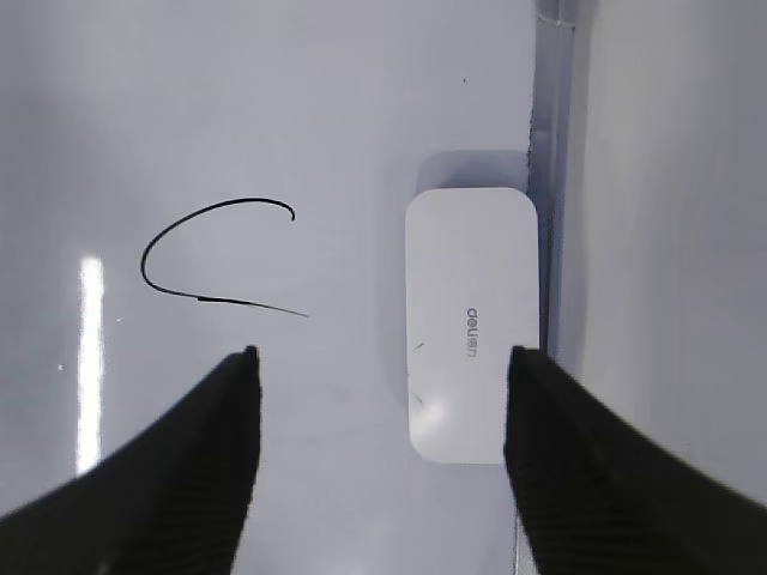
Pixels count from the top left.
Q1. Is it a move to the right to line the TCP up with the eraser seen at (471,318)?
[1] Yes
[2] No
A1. 1

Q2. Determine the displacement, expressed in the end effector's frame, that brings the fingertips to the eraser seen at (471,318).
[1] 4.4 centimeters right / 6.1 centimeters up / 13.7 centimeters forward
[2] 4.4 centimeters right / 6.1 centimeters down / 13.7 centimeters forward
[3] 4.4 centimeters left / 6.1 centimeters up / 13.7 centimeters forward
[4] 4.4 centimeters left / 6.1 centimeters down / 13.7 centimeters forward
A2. 2

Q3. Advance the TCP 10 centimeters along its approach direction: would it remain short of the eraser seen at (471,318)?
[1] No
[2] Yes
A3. 2

